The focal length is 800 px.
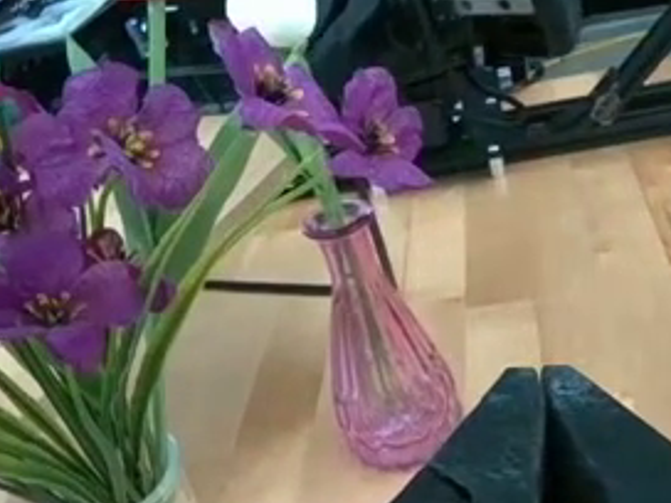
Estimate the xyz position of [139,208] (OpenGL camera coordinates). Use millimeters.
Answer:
(-47, 10, -203)

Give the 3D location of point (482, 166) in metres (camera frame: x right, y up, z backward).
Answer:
(0.130, 0.075, -0.695)

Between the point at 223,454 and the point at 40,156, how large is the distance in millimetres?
334

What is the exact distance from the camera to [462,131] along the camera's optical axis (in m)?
0.707

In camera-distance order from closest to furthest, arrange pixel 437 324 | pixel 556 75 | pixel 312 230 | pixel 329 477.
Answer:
1. pixel 312 230
2. pixel 329 477
3. pixel 437 324
4. pixel 556 75

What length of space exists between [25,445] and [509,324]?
1.102ft

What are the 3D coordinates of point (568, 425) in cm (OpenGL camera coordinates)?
(2.5, -1.9, -8.3)

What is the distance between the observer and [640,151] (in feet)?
2.154

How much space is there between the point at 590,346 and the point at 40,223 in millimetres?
366

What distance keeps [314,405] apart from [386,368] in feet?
0.340

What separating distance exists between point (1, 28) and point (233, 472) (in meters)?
1.810

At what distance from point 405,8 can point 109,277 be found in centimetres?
23.3

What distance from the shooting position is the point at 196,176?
0.187m

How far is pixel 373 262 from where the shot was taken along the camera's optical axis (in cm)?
38.7

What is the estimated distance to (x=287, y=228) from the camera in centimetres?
70.7

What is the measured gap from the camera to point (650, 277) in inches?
20.09

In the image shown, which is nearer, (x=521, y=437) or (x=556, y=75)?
(x=521, y=437)

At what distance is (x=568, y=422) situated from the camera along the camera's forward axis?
0.274ft

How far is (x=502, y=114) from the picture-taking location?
0.714 m

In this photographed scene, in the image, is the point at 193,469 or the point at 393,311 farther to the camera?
the point at 193,469

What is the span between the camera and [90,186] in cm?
18.6

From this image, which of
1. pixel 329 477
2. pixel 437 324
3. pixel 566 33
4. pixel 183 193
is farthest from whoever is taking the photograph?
pixel 437 324

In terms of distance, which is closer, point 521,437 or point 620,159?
point 521,437
